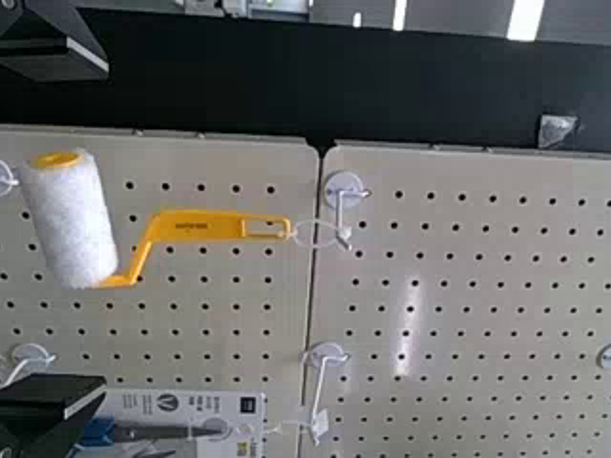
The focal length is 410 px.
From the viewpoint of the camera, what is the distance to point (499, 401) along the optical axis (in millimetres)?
463

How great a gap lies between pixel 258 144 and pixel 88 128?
0.14m

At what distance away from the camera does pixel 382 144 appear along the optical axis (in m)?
0.35

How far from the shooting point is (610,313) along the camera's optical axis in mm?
428

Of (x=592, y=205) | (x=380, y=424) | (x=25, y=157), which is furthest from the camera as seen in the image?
(x=380, y=424)

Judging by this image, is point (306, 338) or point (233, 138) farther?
point (306, 338)

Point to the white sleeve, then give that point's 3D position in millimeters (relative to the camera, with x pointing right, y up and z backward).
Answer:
(73,220), at (-136, 5, -241)

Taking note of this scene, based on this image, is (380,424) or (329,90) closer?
(329,90)

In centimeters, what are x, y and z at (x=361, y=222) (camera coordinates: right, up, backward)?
(5.1, 0.6, -37.2)

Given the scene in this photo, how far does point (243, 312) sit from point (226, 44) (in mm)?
238

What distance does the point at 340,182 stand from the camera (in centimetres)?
34.9

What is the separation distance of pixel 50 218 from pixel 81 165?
0.04 meters

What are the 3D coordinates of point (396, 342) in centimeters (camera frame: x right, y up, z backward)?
(9.3, -11.6, -42.1)

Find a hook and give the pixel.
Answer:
(340, 191)

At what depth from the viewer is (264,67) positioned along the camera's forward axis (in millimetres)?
345

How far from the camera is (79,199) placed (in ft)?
0.78

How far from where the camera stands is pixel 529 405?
1.538 ft

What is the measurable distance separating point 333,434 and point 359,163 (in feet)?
1.02

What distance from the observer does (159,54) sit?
33.5 centimetres
